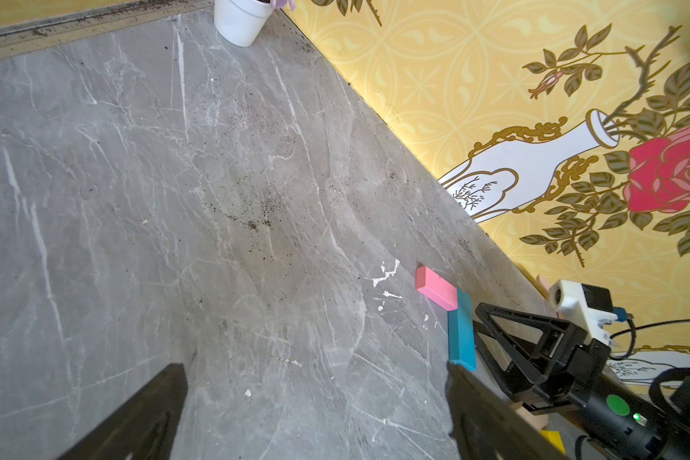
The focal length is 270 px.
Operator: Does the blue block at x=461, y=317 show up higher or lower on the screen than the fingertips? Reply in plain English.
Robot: The blue block at x=461, y=317 is higher in the image.
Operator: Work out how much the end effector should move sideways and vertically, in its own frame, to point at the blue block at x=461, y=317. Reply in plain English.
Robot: The alignment correction needed for the blue block at x=461, y=317 in the gripper's own frame is 18.8 cm right and 15.6 cm down.
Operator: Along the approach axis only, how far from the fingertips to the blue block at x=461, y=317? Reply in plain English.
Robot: Around 18.8 cm forward.
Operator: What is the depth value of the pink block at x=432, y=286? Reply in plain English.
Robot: Close to 32.7 cm.
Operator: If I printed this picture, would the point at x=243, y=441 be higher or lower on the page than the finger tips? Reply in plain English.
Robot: In the picture, the point at x=243, y=441 appears lower than the finger tips.
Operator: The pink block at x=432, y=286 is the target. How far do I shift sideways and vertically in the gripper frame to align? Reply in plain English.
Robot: The gripper should go 14.8 cm right and 11.9 cm down.
